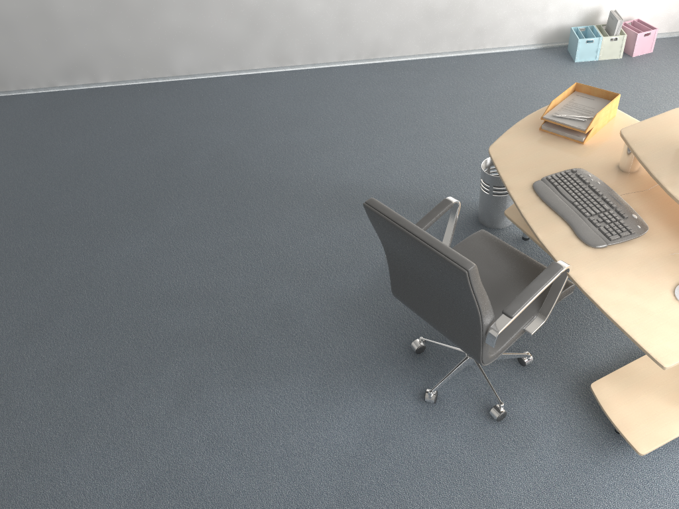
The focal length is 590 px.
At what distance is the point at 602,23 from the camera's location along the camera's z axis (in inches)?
194

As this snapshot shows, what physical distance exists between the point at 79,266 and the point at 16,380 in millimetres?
841

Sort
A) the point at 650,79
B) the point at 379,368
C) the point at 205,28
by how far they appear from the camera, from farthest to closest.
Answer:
the point at 205,28 → the point at 650,79 → the point at 379,368

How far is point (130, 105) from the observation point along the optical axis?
515 centimetres

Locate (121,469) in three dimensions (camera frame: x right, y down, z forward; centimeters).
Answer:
(-95, 93, 255)

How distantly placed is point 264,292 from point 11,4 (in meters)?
3.81

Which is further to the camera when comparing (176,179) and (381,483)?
(176,179)

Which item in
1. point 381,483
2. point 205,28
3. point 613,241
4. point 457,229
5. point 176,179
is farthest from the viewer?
point 205,28

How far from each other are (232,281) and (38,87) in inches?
142

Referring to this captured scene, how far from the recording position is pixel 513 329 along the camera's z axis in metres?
2.23

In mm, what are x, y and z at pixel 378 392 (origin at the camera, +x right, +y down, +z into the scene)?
(181, 633, 2694)

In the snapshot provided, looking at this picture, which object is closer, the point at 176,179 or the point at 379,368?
the point at 379,368

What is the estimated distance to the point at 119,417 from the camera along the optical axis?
108 inches

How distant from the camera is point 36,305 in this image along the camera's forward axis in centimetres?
339

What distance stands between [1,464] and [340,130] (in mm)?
3011

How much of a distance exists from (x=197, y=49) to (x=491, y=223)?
3.27 metres

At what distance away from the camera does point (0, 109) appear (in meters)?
5.40

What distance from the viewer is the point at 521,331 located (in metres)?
2.23

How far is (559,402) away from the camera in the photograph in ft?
8.38

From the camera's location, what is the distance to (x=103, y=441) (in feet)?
8.76

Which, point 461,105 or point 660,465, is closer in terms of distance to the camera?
point 660,465

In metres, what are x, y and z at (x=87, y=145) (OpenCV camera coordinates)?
(-2.02, -0.87, 4.71)

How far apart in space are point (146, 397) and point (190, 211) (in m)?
1.45
